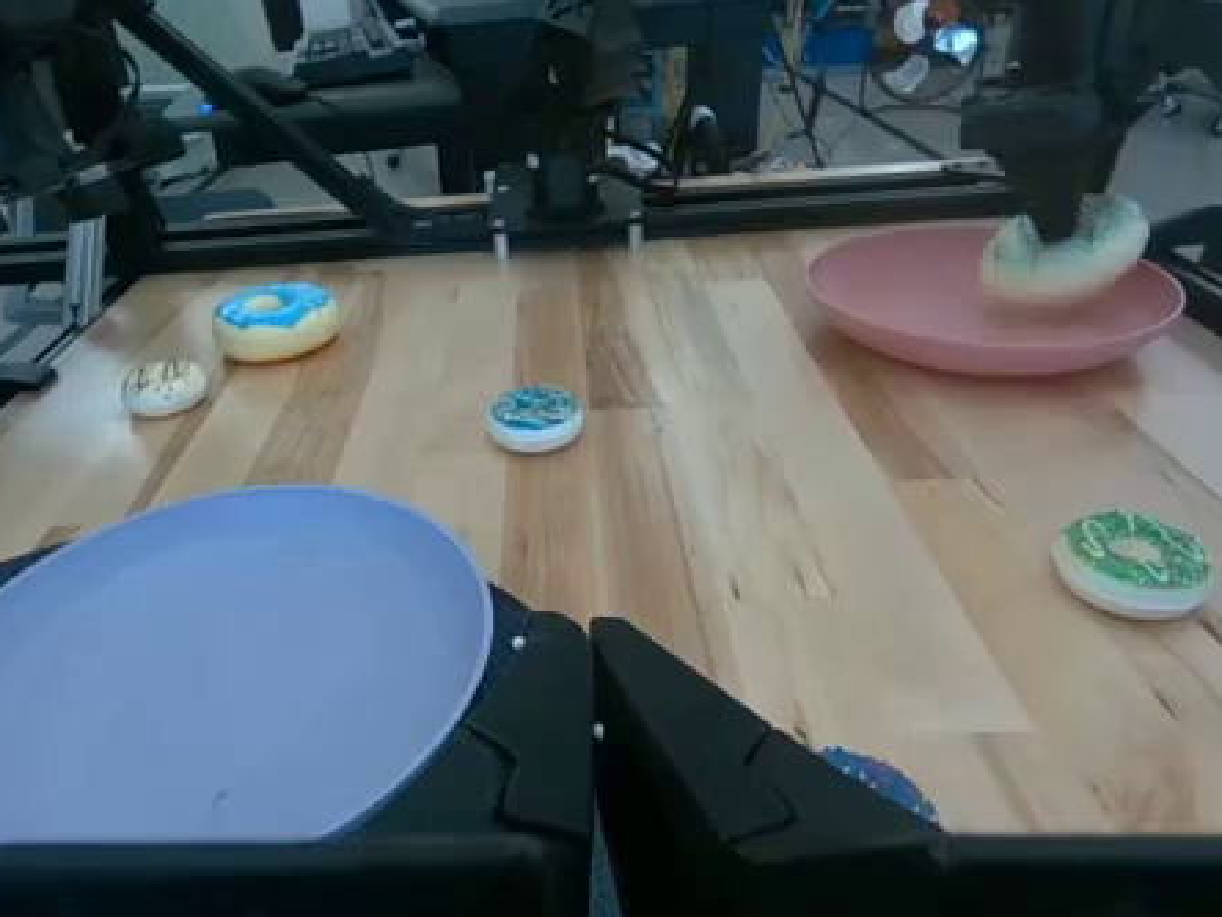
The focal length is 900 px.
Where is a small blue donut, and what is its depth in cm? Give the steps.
Location: (306, 298)
Edge pixels: (218, 308), (331, 302)
Size in pixels = sqrt((331 - 218)^2 + (308 - 302)^2) = 113 px
Actual size ≈ 7.4 cm
Distance from the camera = focal length * actual size / size in pixels = 900 * 7.4 / 113 = 58.9 cm
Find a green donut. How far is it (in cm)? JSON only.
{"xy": [1138, 549], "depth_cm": 32.5}
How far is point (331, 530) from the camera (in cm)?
37.7
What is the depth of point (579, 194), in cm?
70.2
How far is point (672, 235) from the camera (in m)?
0.717
